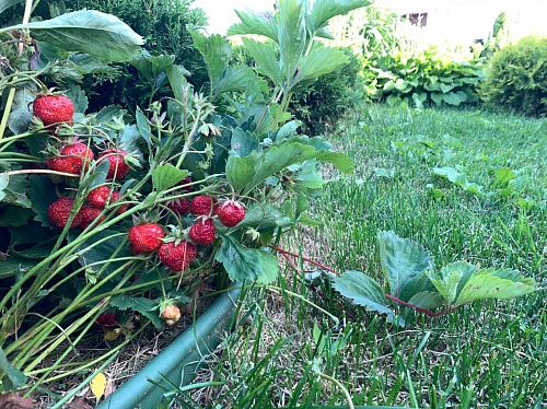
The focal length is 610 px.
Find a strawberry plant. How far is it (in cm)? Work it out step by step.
Pixel: (425, 282)
Edge pixels: (333, 280), (536, 284)
Size in the image = sqrt((536 - 333)^2 + (284 - 280)^2) = 203 px
Physical size ≈ 16.2 cm
Depth = focal length * physical size / size in the image = 610 * 16.2 / 203 = 48.7 cm
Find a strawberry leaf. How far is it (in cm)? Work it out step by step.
Pixel: (88, 34)
Edge pixels: (2, 28), (142, 43)
Size in the image = sqrt((142 - 2)^2 + (43 - 28)^2) = 141 px
Physical size ≈ 9.3 cm
Depth = focal length * physical size / size in the image = 610 * 9.3 / 141 = 40.2 cm
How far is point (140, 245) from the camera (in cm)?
40.5
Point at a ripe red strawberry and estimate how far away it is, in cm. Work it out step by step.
Pixel: (71, 159)
Edge pixels: (48, 166), (92, 151)
Size in the image = sqrt((92 - 48)^2 + (166 - 151)^2) = 46 px
Physical size ≈ 3.1 cm
Depth = focal length * physical size / size in the image = 610 * 3.1 / 46 = 41.1 cm
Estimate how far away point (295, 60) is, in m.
0.52
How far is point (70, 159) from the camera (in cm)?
40.5
